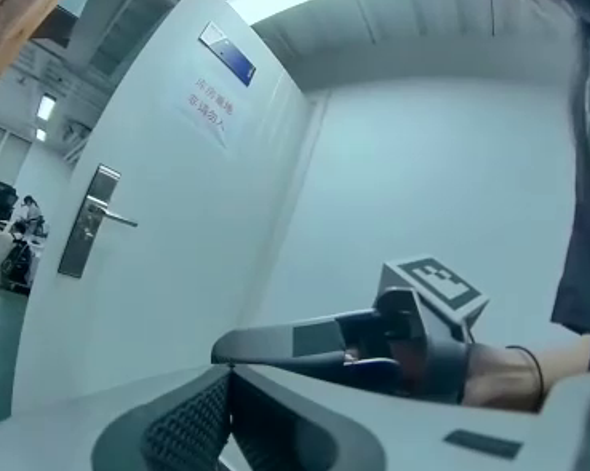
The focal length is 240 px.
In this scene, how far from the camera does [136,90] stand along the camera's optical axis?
56.7cm

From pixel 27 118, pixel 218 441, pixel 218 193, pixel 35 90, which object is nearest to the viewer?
pixel 218 441

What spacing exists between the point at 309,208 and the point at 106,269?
0.91 m

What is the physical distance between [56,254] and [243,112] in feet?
2.87

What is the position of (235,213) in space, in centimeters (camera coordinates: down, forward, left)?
(-9.6, 98.7, 24.4)

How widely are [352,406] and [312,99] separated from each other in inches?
62.36

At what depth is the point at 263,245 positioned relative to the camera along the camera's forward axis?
1165 millimetres

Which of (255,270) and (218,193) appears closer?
(218,193)

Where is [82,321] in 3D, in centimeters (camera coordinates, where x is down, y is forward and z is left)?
(26.9, 51.9, 62.7)

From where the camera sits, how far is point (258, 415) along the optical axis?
0.260 feet

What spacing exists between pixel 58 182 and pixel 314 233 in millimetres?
5500

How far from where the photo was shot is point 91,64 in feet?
5.36

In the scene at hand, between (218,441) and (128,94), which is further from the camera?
(128,94)

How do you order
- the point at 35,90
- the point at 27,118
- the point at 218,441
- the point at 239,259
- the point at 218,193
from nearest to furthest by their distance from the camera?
the point at 218,441 < the point at 218,193 < the point at 239,259 < the point at 35,90 < the point at 27,118

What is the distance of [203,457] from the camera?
71 millimetres

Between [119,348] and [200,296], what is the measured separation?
373mm

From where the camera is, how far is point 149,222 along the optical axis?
2.221 feet

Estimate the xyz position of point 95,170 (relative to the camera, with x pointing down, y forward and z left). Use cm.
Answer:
(-19.5, 50.9, 54.2)

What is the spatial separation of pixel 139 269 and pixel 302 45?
1.78 meters

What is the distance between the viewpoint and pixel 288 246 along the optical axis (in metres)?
1.16

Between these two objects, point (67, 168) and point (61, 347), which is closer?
point (61, 347)

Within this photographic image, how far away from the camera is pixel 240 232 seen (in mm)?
1027

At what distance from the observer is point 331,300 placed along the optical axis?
1016 millimetres
